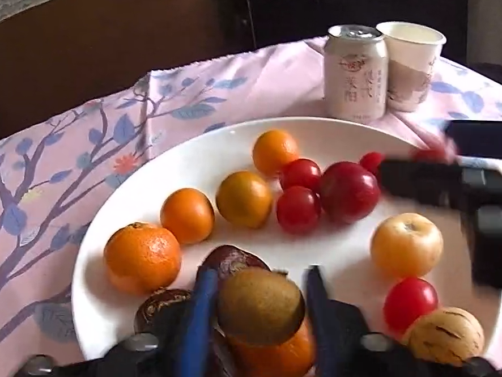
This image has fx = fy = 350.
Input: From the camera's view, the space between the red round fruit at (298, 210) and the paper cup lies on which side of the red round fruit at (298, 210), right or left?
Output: right
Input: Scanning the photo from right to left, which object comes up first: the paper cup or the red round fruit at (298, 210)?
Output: the paper cup
